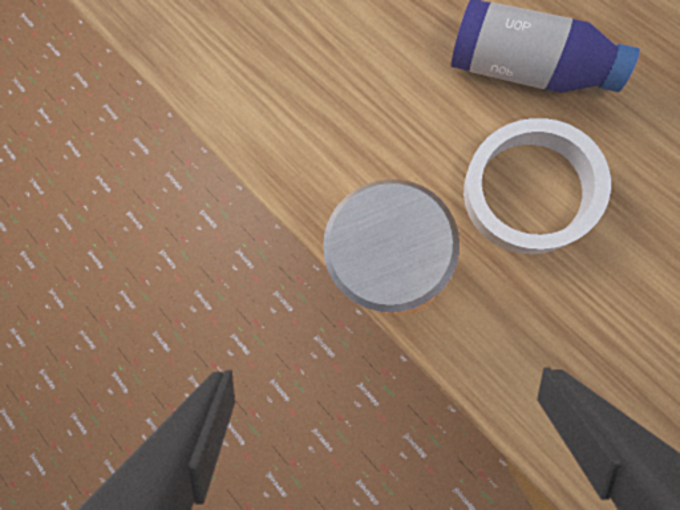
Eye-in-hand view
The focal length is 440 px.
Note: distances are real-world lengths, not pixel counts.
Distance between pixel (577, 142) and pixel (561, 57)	6 centimeters
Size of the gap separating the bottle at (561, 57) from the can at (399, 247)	12 centimeters
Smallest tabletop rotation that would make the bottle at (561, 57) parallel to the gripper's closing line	21 degrees
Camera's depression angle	77 degrees
